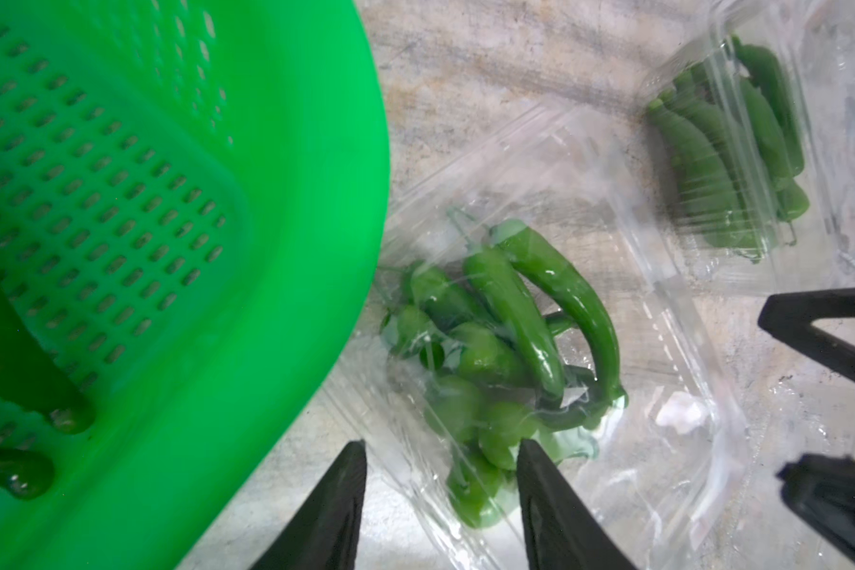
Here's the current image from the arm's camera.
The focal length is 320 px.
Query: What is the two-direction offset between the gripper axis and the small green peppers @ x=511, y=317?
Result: right by 2.6 cm, up by 1.9 cm
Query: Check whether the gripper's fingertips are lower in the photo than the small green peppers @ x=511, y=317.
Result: yes
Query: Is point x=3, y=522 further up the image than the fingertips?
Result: no
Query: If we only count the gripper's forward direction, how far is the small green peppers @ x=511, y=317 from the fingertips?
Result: approximately 4.3 cm
